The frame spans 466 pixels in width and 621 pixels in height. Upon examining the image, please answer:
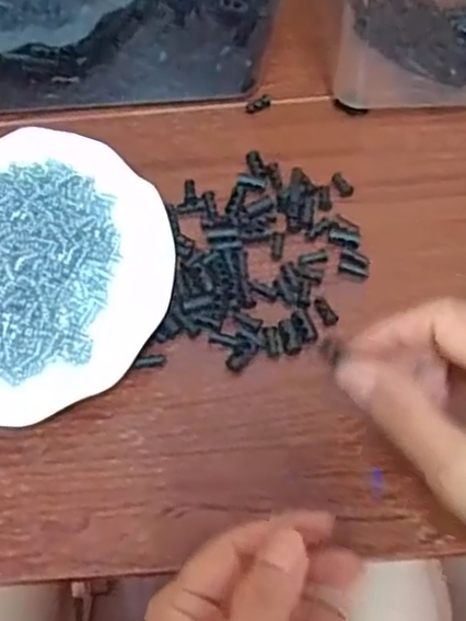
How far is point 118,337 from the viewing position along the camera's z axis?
38.4 centimetres

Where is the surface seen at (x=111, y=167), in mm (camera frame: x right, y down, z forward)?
(-74, -87, 429)

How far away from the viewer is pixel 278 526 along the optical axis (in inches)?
12.52

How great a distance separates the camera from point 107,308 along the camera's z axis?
0.399 meters

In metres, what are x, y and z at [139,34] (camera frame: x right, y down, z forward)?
(-0.056, -0.165, 0.418)

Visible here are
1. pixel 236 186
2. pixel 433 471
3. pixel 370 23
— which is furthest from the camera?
pixel 370 23

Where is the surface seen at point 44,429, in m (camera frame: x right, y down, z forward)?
(-0.099, 0.062, 0.377)

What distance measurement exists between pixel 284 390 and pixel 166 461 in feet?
0.241

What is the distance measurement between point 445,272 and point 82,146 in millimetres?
227

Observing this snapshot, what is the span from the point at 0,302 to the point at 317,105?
0.242m

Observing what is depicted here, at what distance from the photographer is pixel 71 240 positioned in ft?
1.348

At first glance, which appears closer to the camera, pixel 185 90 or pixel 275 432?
pixel 275 432

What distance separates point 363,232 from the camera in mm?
438

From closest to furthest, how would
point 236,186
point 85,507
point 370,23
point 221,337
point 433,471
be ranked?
point 433,471, point 85,507, point 221,337, point 236,186, point 370,23

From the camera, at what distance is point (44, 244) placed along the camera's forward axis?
1.330ft

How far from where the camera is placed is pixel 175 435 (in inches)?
15.09

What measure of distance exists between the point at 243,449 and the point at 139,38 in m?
0.245

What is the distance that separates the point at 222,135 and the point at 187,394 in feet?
0.583

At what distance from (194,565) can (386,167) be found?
266mm

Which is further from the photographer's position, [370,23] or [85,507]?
[370,23]

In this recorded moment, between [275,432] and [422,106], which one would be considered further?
[422,106]

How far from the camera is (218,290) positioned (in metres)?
0.410

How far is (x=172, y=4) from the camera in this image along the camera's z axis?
0.408 meters
